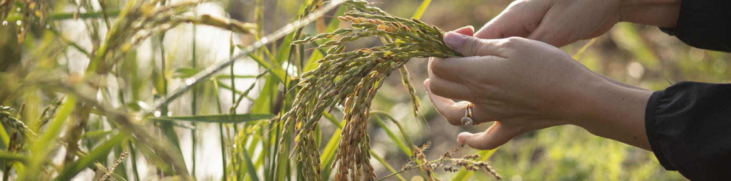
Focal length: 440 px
Tell me the width of the green leaf seen at (222, 117) in the real world. 0.3 in.
